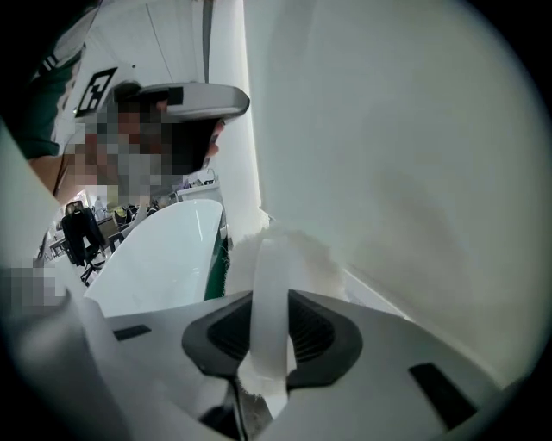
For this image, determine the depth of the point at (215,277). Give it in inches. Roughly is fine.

around 18 in

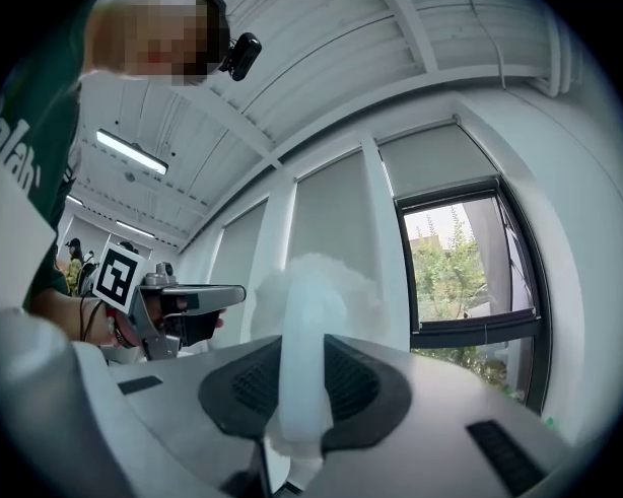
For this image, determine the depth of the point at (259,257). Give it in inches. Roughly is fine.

around 49 in

